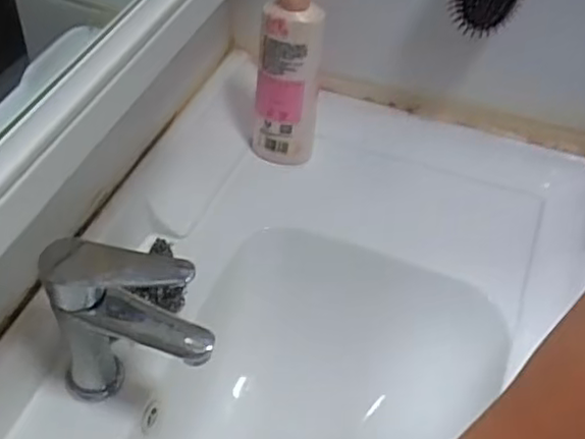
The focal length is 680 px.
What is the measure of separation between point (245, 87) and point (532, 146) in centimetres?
33.8

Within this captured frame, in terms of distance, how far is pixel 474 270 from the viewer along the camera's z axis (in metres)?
0.689

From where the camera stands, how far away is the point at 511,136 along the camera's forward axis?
0.827 m

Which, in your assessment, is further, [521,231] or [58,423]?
[521,231]

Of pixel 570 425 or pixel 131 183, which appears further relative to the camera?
pixel 131 183

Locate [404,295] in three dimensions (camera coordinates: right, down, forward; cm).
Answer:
(10.8, 7.5, 67.1)

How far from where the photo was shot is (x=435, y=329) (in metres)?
0.651

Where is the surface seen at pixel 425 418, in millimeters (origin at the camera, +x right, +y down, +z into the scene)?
(125, 187, 641)

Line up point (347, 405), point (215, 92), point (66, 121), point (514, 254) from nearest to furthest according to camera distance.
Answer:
point (66, 121) < point (347, 405) < point (514, 254) < point (215, 92)

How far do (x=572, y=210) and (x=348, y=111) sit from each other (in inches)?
10.63

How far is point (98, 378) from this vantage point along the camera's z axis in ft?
1.832

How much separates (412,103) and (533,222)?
0.665ft

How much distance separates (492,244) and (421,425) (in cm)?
20.2

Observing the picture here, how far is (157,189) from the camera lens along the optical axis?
0.715m

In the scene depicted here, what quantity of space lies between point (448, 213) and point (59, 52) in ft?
1.646

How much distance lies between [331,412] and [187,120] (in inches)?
13.84

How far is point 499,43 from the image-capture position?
72.8cm

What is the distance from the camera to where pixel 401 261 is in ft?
2.298

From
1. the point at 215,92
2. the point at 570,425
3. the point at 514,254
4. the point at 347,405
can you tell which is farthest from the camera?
the point at 215,92

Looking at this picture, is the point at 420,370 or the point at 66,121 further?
the point at 420,370

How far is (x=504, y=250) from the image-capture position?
0.707m

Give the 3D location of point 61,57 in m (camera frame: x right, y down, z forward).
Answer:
(-0.284, -0.199, 0.837)

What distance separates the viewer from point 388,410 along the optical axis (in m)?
0.642
